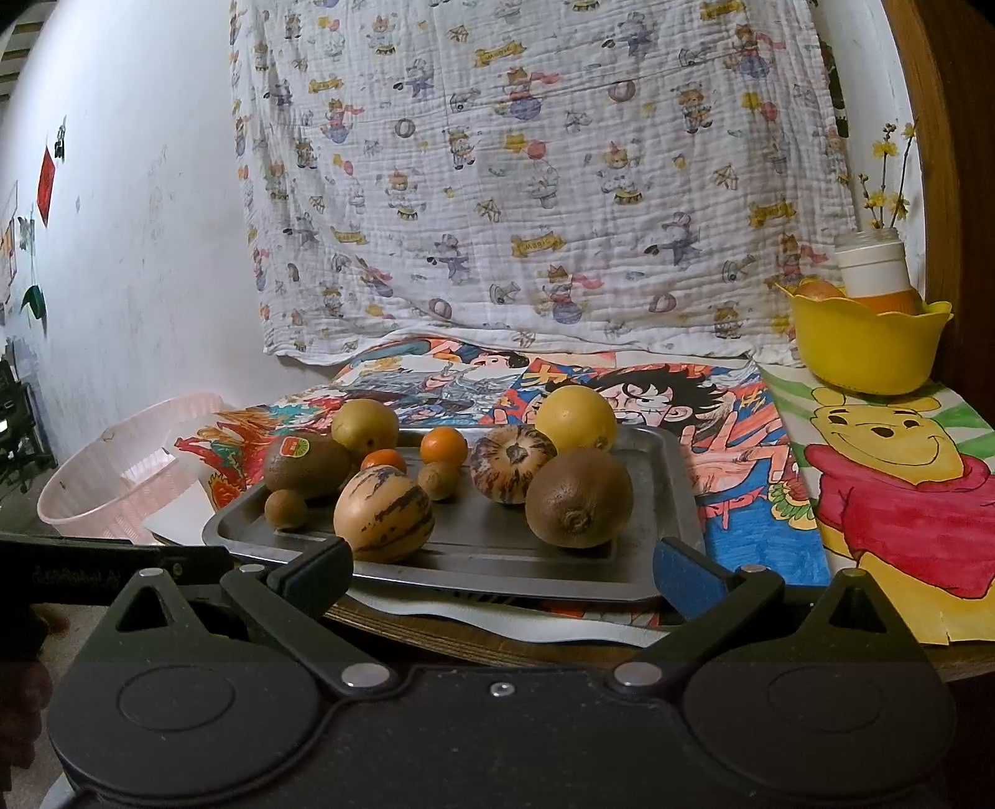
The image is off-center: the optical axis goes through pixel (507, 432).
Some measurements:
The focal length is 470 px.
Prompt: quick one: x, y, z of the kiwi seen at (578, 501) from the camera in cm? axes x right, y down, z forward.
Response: (3.6, 3.4, 21.9)

